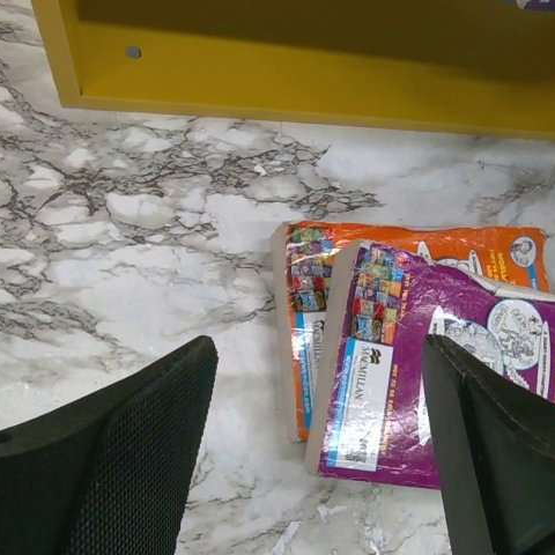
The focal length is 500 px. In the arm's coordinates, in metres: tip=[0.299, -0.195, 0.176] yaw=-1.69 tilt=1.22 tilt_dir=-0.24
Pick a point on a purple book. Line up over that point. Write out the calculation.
Purple book: pixel (544, 335)
Where the gripper would land: (236, 400)
Error right in the picture ≈ 0.183 m
Error up in the picture ≈ 0.040 m
Picture right, in the arm's axes = (cos(yaw), sin(yaw)) = (cos(-1.69), sin(-1.69)) = (-0.119, -0.993)
Picture up, in the arm's axes = (-sin(yaw), cos(yaw)) = (0.993, -0.119)
Move = error right × picture right + error up × picture up = 0.183 × (-0.119, -0.993) + 0.040 × (0.993, -0.119) = (0.018, -0.186) m
Goal = tip + move = (0.299, -0.195) + (0.018, -0.186) = (0.317, -0.381) m
Distance to move = √(0.018² + (-0.186)²) = 0.187 m
Lined up to begin with (within 0.02 m)? 0.187 ≥ 0.02, so no
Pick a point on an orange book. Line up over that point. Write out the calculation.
Orange book: pixel (491, 251)
Where the gripper would land: (236, 400)
Error right in the picture ≈ 0.169 m
Error up in the picture ≈ 0.106 m
Picture right, in the arm's axes = (cos(yaw), sin(yaw)) = (cos(-1.69), sin(-1.69)) = (-0.119, -0.993)
Picture up, in the arm's axes = (-sin(yaw), cos(yaw)) = (0.993, -0.119)
Move = error right × picture right + error up × picture up = 0.169 × (-0.119, -0.993) + 0.106 × (0.993, -0.119) = (0.085, -0.180) m
Goal = tip + move = (0.299, -0.195) + (0.085, -0.180) = (0.384, -0.375) m
Distance to move = √(0.085² + (-0.180)²) = 0.199 m
Lined up to begin with (within 0.02 m)? 0.199 ≥ 0.02, so no
